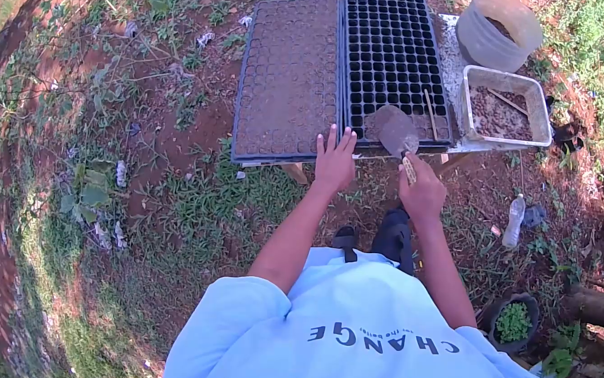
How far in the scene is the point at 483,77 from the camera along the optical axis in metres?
0.613

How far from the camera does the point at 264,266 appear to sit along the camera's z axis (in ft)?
1.298

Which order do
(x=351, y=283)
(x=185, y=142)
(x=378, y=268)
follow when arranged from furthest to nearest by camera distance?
1. (x=185, y=142)
2. (x=378, y=268)
3. (x=351, y=283)

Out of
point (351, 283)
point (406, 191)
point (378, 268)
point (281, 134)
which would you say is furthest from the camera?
point (281, 134)

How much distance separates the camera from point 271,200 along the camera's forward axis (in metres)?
1.450

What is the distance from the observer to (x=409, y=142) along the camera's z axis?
0.576m

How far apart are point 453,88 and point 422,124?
19.4cm

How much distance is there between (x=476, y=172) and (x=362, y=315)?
135.3 cm

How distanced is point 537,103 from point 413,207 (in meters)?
0.585

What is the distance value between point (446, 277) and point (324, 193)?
10.63 inches

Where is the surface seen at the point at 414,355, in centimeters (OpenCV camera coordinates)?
(9.9, 16.5, 21.7)

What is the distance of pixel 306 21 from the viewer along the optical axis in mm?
704

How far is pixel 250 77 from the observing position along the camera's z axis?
2.285ft

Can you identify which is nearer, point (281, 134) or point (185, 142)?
point (281, 134)

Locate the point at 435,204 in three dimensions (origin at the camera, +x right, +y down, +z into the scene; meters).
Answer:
(0.233, 0.031, 0.449)

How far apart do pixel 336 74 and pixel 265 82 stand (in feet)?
0.617

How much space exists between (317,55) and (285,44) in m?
0.100

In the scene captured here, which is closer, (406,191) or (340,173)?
(406,191)

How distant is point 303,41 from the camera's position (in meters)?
0.698

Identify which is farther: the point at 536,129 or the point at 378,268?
the point at 536,129

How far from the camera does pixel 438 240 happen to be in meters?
0.435

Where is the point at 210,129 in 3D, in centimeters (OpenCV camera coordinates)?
(-52.2, -31.8, 146.6)

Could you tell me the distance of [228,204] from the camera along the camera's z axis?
147.5 cm
